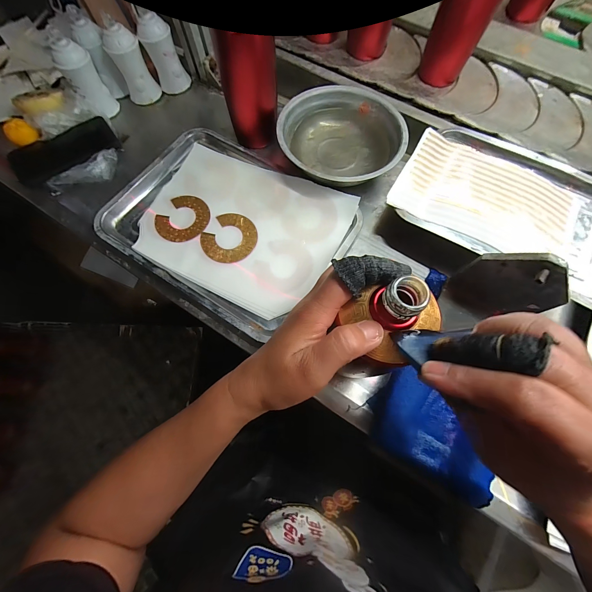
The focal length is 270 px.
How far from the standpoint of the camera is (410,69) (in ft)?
1.674

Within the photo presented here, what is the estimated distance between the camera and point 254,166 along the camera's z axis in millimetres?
443

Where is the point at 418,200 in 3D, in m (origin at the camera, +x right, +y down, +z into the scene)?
(0.174, -0.135, 0.377)

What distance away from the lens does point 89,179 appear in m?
0.448

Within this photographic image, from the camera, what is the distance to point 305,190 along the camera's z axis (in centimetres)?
42.4

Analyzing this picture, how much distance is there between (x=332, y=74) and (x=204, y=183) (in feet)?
1.025

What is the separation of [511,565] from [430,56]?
1034 mm

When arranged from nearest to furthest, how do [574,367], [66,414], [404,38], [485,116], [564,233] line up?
[574,367]
[564,233]
[485,116]
[404,38]
[66,414]

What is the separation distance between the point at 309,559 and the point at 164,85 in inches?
29.54

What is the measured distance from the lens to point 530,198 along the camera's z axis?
38.6 centimetres

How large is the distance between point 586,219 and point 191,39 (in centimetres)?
69.9

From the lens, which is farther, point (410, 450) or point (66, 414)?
point (66, 414)

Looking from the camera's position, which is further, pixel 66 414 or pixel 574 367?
pixel 66 414

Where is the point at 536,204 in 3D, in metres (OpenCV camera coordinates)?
(0.347, -0.132, 0.383)

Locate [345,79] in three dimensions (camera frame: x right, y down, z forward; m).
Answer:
(0.091, -0.395, 0.484)

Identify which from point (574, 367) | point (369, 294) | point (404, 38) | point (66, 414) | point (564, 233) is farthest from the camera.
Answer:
point (66, 414)

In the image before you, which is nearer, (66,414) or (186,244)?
(186,244)

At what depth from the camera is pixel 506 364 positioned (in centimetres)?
12.9

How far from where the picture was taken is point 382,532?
29.2cm

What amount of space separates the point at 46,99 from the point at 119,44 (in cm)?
16.5

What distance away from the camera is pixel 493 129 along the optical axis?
1.513ft

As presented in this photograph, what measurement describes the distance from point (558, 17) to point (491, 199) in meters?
0.558

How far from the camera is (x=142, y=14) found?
1.440ft
